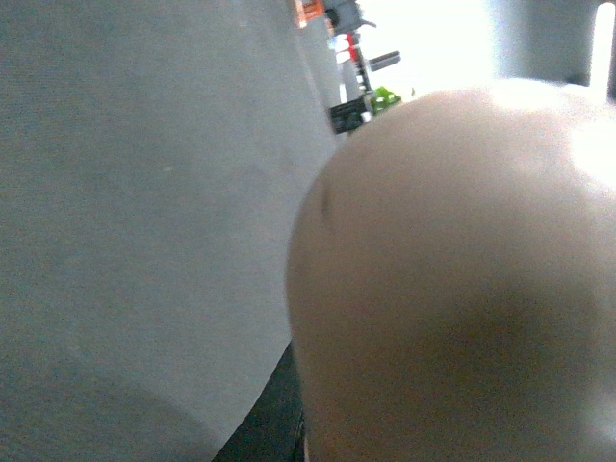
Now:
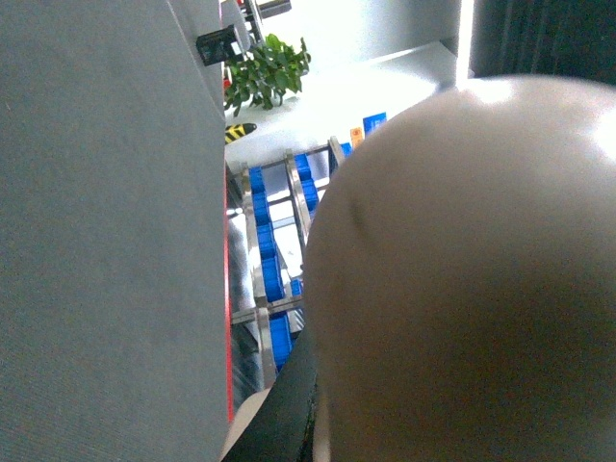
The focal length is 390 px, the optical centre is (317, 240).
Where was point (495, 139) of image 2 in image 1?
moved
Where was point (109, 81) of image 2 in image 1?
[279, 178]
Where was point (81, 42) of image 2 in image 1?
[262, 148]
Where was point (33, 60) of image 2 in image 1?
[237, 180]
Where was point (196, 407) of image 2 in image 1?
out of view
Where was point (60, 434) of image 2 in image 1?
out of view
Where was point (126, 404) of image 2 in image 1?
out of view
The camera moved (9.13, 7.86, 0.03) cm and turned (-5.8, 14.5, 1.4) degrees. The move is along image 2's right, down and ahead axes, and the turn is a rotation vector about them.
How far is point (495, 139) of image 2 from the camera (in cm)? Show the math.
Match in image 1: it moved, so can't triangulate
Estimated depth ~ 5.6 cm
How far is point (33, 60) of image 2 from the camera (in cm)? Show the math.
Match in image 1: (237, 180)
Lens distortion: small
Without the rotation = (237, 180) rotated by (5.8, -14.5, -1.4) degrees = (121, 135)
Disparity in x = 121 - 33 = 88 px
Pixels from centre = 121 - 317 = -196 px
Depth = (focal length * move right - pixels from centre * move ahead) / disparity = (390 * 9.13 - (-196) * 0.03) / 88 = (3560.7 - (-5.88)) / 88 = 3566.58 / 88 = 40.5 cm
